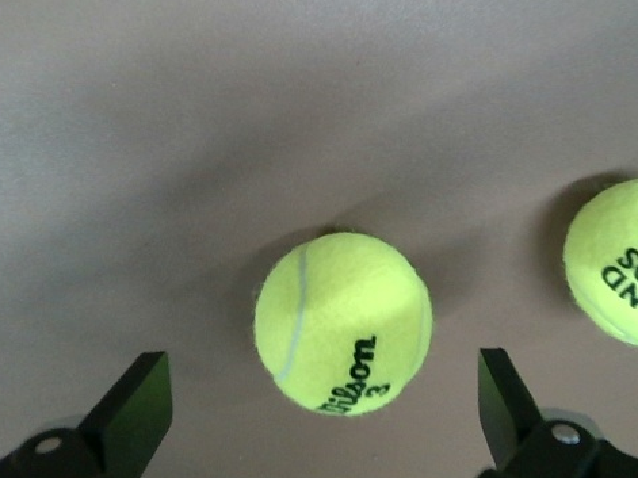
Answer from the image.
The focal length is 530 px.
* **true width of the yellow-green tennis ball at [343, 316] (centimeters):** 6.5
